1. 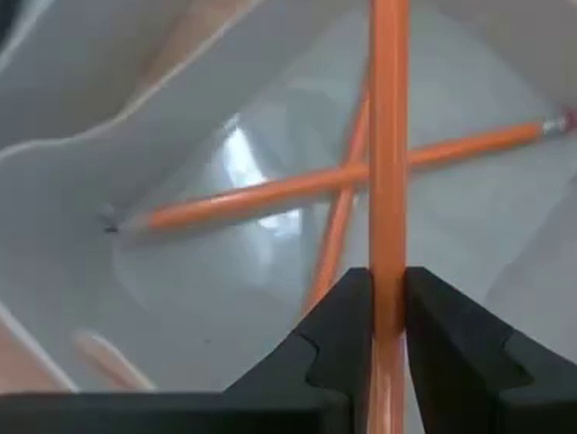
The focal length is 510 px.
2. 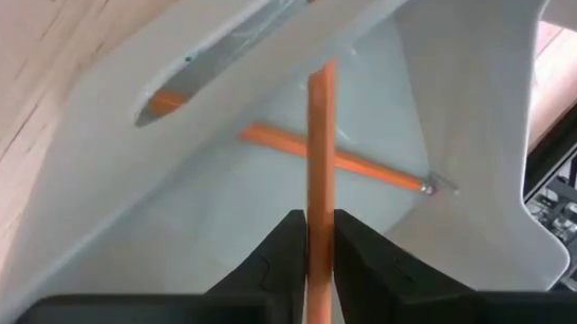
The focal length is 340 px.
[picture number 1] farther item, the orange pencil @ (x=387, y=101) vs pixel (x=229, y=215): Pixel (x=229, y=215)
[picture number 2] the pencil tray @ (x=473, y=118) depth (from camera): 15.7 centimeters
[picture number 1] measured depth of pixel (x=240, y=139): 20.6 centimeters
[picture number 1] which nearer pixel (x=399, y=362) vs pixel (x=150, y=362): Pixel (x=399, y=362)
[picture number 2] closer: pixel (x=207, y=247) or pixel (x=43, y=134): Pixel (x=43, y=134)
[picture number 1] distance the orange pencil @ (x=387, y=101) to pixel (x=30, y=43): 9.7 centimeters
